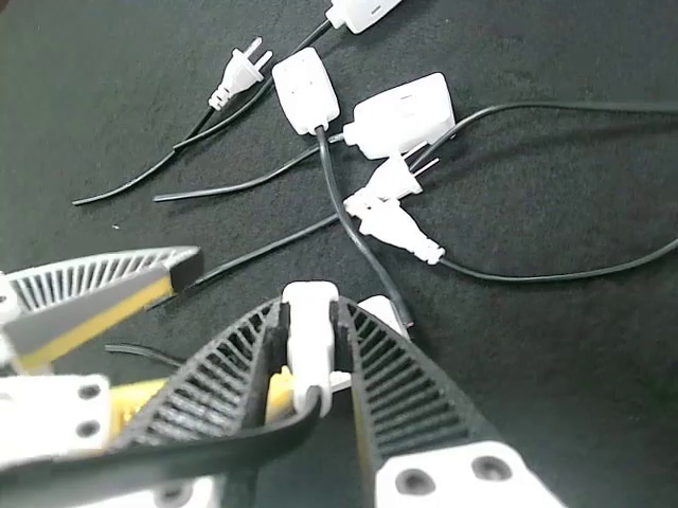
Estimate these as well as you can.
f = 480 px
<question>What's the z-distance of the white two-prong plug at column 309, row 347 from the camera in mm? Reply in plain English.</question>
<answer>Looks like 118 millimetres.</answer>
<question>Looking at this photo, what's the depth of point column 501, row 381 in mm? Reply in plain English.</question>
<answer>Roughly 199 millimetres from the viewpoint.</answer>
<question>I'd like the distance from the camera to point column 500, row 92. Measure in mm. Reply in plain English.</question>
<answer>Close to 246 millimetres.</answer>
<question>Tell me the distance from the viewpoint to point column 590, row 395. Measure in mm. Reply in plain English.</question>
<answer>Looks like 185 millimetres.</answer>
